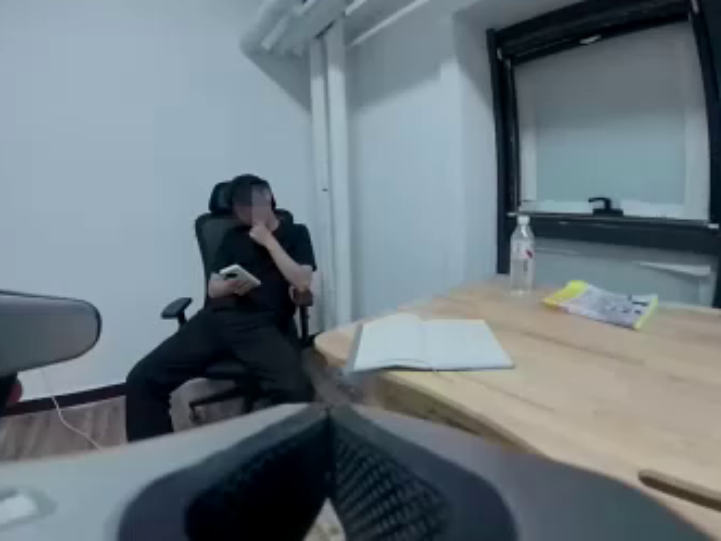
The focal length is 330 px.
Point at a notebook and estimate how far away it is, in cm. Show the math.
Position in the image: (431, 346)
Opposite edges: (354, 344), (497, 342)
Span in the image = sqrt((497 - 354)^2 + (344 - 342)^2) = 143 px
True span ≈ 30.3 cm
Distance from the camera = focal length * true span / span in the image = 330 * 30.3 / 143 = 69.9 cm
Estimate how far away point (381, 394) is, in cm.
59.8
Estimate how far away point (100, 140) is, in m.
1.509
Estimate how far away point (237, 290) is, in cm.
137.2
